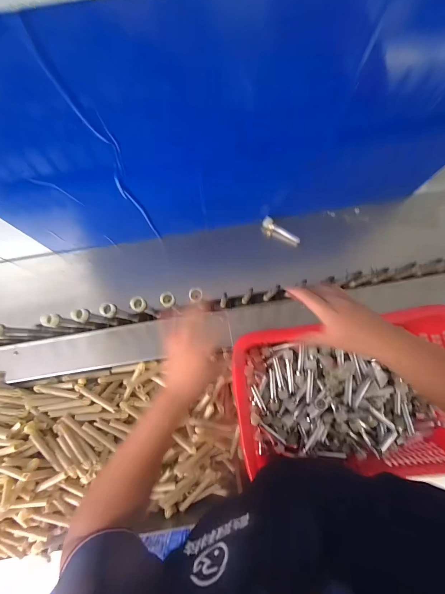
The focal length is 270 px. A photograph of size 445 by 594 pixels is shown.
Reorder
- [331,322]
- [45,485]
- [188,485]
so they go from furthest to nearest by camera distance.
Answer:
[188,485] > [45,485] > [331,322]

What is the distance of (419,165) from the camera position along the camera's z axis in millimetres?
724

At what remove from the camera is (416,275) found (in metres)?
0.627

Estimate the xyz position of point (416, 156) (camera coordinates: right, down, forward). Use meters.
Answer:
(0.477, -0.339, 0.722)

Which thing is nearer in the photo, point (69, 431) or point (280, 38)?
point (69, 431)

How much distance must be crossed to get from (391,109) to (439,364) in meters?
0.665

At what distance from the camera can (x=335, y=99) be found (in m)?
0.756

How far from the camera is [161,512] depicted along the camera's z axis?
1.924 ft

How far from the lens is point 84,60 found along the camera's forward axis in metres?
0.579

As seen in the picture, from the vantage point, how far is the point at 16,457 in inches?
19.49

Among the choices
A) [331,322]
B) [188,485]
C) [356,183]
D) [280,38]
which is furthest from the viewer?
[356,183]

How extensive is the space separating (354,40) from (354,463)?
953mm

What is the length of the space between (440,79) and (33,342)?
108.2 centimetres

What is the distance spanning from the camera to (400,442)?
24.98 inches

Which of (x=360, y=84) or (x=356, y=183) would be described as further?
(x=356, y=183)

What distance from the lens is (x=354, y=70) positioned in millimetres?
709

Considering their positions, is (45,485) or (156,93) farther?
(156,93)

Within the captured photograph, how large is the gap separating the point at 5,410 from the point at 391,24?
46.04 inches

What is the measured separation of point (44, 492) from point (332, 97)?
1.135m

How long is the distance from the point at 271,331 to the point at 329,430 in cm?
27.7

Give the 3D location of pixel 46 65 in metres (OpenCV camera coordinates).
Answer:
(-0.326, -0.421, 0.517)

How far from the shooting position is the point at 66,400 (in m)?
0.566

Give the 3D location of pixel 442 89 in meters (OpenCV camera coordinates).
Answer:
(0.482, -0.449, 0.656)
